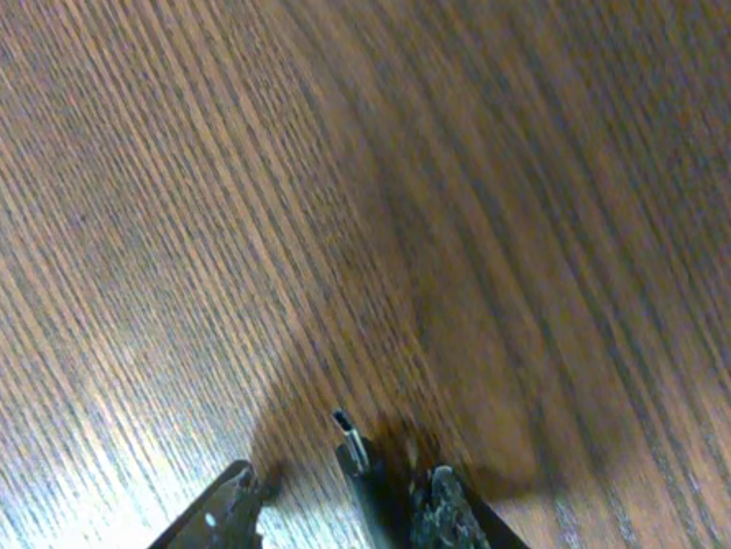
**How far is the charger @ (347, 436) from my fingertips in cm? Number only.**
1.2

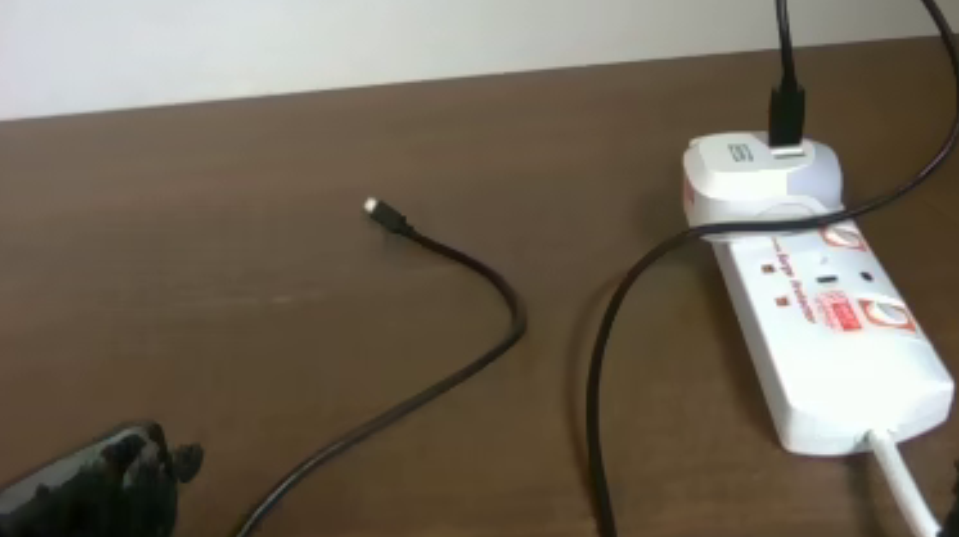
**How far is the socket @ (824, 327) from my fingertips in cm? Number only.**
24.9

